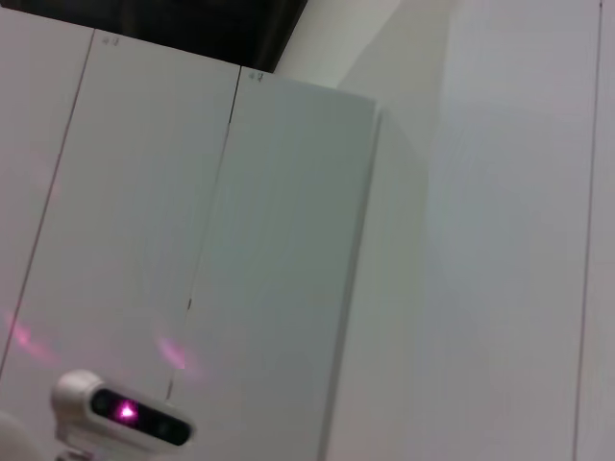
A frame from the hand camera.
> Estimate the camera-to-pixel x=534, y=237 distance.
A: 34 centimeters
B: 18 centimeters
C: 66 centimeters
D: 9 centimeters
C
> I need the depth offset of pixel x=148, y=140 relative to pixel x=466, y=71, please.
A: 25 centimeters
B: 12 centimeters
A
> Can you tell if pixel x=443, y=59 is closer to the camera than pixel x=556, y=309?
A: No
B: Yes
A
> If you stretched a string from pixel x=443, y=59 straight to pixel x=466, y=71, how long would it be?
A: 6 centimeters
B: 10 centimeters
B
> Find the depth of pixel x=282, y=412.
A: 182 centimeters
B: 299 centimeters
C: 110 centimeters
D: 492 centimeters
C
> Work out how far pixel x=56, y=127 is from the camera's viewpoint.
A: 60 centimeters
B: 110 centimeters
B
